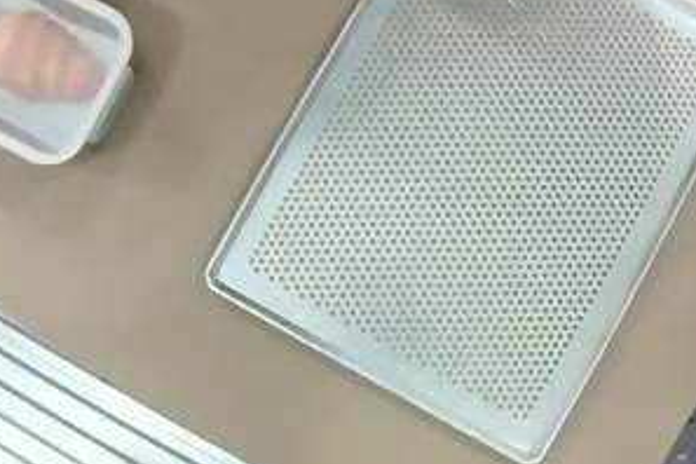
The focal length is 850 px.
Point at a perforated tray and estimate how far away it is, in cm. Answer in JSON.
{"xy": [455, 216], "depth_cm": 66.8}
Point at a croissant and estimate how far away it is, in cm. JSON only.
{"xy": [22, 52], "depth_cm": 63.6}
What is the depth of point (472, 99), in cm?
66.6
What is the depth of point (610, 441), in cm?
66.9
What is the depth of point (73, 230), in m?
0.68
